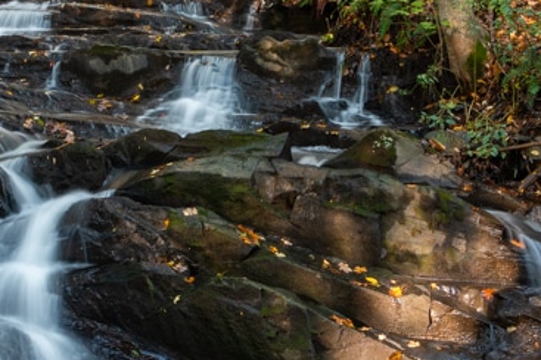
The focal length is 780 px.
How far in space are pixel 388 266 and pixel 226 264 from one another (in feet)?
5.62

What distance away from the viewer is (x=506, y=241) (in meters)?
8.42

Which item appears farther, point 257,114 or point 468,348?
point 257,114

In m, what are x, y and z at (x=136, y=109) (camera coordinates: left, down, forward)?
(2.12, -1.10, 12.19)

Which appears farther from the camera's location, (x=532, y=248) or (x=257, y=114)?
(x=257, y=114)

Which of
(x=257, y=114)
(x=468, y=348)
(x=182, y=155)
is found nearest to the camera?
(x=468, y=348)

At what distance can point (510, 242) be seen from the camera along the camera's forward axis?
27.6 feet

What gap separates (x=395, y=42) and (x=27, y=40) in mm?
6372

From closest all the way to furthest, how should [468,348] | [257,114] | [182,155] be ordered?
[468,348], [182,155], [257,114]

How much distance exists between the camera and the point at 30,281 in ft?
25.7

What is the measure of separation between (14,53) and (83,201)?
5.71 m

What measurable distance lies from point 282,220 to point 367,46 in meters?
5.39

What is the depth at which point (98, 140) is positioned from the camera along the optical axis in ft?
34.4

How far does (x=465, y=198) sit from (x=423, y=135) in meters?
2.06

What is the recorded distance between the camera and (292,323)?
722 cm

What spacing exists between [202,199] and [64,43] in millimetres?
6499

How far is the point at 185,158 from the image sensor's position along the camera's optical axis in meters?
9.30

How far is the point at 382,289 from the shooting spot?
7.71m

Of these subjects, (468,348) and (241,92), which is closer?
(468,348)

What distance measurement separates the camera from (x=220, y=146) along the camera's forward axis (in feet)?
31.1

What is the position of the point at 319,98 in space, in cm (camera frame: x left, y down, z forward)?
(-74, -128, 1260)

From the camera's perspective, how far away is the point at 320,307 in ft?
24.5

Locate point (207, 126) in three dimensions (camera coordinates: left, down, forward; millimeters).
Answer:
(978, -808, 11858)
